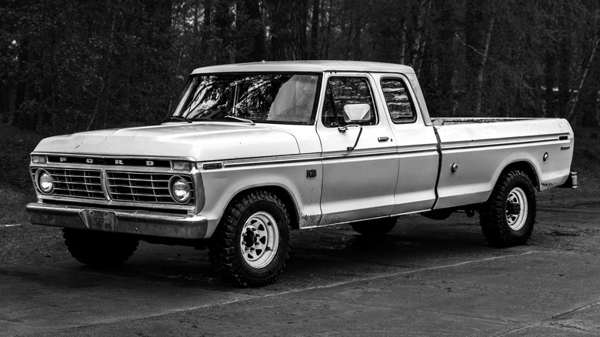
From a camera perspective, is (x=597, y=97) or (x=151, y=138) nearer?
(x=151, y=138)

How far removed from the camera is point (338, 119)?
352 inches

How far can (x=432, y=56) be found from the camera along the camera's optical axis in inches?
799

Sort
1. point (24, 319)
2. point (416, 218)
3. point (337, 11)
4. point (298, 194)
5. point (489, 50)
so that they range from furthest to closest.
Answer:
point (337, 11) → point (489, 50) → point (416, 218) → point (298, 194) → point (24, 319)

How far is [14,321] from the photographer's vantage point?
6.71 meters

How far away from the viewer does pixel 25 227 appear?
39.4 feet

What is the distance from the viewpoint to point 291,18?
17.4 metres

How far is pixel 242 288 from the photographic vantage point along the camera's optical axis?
316 inches

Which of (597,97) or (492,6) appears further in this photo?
(597,97)

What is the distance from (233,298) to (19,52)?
40.0 feet

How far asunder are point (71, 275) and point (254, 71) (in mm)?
2606

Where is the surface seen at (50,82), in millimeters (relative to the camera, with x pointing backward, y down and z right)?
(-16922, -1533, -4462)

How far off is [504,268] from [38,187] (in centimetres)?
447

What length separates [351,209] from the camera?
352 inches

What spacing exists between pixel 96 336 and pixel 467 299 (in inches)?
119

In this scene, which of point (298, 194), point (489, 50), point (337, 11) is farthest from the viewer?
point (337, 11)

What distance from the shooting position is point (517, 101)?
23484mm

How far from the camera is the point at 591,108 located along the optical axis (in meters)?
30.2

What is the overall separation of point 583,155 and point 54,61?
1460 cm

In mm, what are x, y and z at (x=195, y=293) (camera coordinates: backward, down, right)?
(-7852, 1037, -864)

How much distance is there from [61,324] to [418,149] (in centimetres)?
430

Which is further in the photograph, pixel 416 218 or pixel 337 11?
pixel 337 11

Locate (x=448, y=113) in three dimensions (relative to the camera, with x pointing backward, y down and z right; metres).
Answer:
(-20.64, -1.20, 3.23)
